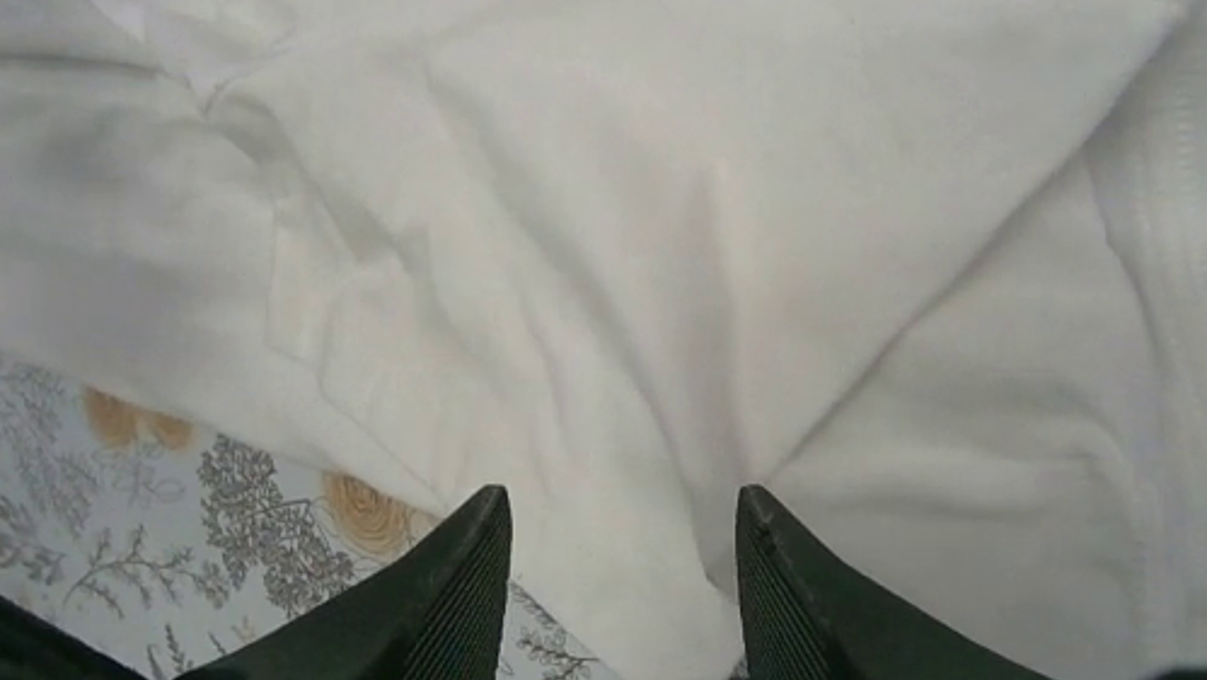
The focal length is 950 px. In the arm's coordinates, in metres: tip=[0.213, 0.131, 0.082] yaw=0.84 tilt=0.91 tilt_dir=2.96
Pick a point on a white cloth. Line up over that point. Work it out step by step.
White cloth: pixel (576, 148)
Going straight down, the gripper lands at: (810, 433)
Offset right in the picture ≈ -0.062 m
Offset up in the picture ≈ 0.065 m
Picture right, in the arm's axes = (cos(yaw), sin(yaw)) = (cos(0.84), sin(0.84)) = (0.667, 0.745)
Picture up, in the arm's axes = (-sin(yaw), cos(yaw)) = (-0.745, 0.667)
Move = offset right × picture right + offset up × picture up = -0.062 × (0.667, 0.745) + 0.065 × (-0.745, 0.667) = (-0.090, -0.003) m
Goal = tip + move = (0.213, 0.131) + (-0.090, -0.003) = (0.123, 0.128) m
Length of the move = √((-0.090)² + (-0.003)²) = 0.090 m
Lined up before the move (within 0.02 m)? 0.090 ≥ 0.02, so no
